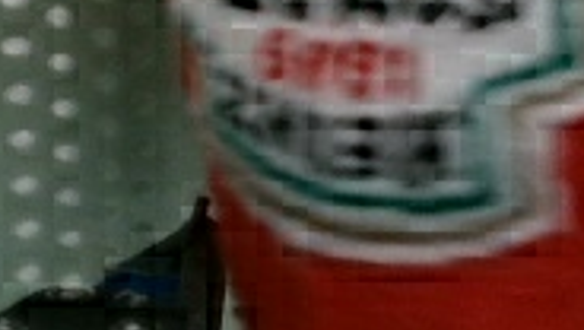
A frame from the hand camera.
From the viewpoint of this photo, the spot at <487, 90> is five inches away.
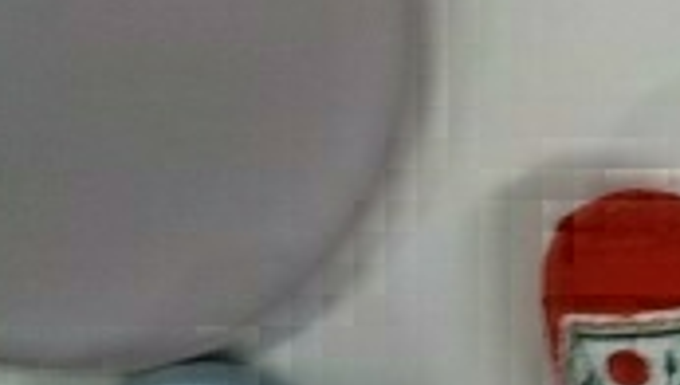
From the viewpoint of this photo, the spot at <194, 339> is sixteen inches away.
